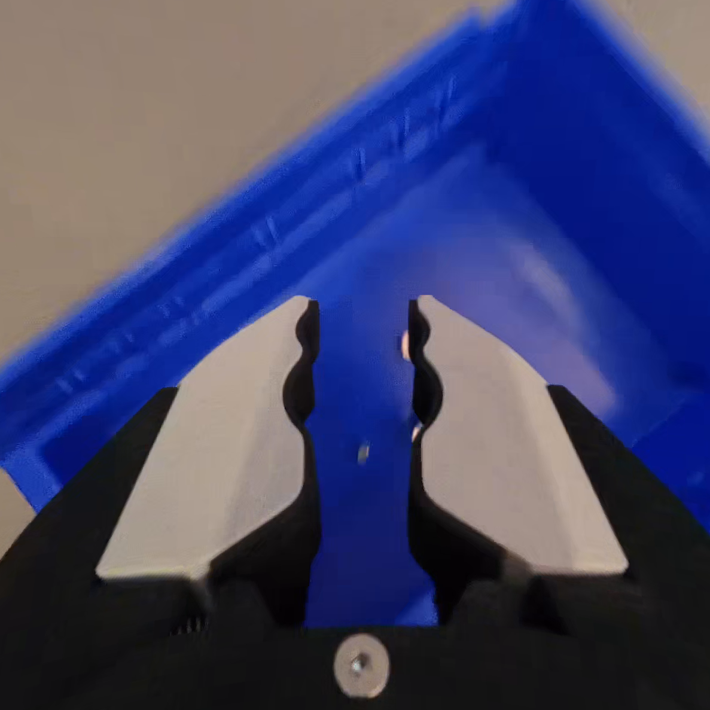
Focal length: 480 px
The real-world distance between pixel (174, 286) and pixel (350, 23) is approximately 0.202 m.
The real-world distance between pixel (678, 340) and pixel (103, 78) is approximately 0.347 m.
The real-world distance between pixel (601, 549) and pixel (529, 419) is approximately 0.026 m.
